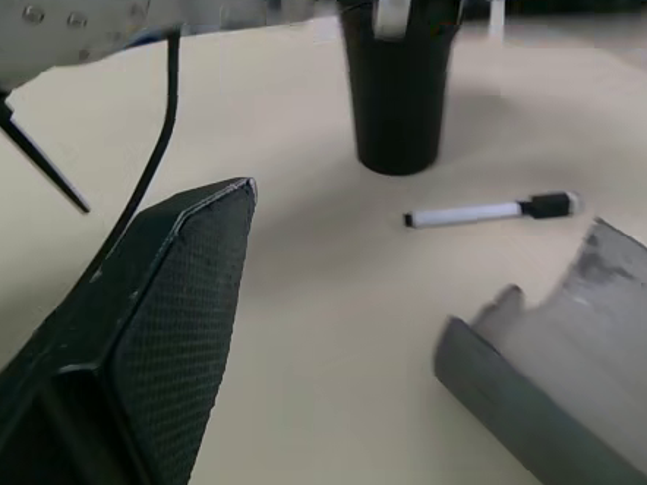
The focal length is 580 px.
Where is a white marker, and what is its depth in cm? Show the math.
Location: (551, 205)
Opposite edges: (404, 222), (580, 202)
Apparent span = √((580 - 404)² + (222 - 202)²) = 177 px
True span ≈ 10.8 cm
Distance from the camera = focal length · true span / apparent span = 580 · 10.8 / 177 = 35.4 cm
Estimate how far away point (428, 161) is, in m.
0.386
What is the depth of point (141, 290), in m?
0.062
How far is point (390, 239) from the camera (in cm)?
32.6
